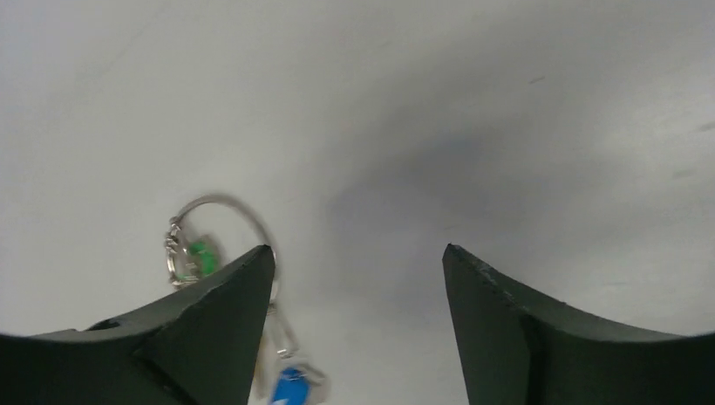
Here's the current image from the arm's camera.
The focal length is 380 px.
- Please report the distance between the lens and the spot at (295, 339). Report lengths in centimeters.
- Around 22.9 centimeters
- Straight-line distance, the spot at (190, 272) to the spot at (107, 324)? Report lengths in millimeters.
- Around 198 millimeters
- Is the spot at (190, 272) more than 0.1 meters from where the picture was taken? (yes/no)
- Yes
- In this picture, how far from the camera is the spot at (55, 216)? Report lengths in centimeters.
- Around 33.5 centimeters
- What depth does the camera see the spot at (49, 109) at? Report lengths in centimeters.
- Around 30.7 centimeters
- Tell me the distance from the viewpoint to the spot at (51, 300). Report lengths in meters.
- Around 0.369 meters
